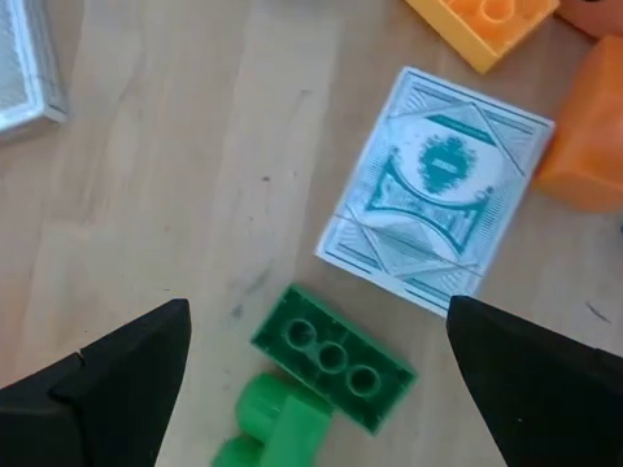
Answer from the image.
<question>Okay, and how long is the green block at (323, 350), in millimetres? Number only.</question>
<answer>63</answer>
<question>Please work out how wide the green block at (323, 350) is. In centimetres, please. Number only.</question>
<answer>3.2</answer>
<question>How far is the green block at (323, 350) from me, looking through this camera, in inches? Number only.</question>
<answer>7.0</answer>
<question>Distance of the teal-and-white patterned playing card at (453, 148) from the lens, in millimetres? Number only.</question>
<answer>173</answer>
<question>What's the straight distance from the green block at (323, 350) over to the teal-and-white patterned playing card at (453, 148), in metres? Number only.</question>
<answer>0.100</answer>
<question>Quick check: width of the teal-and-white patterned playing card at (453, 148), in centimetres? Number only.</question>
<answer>6.5</answer>
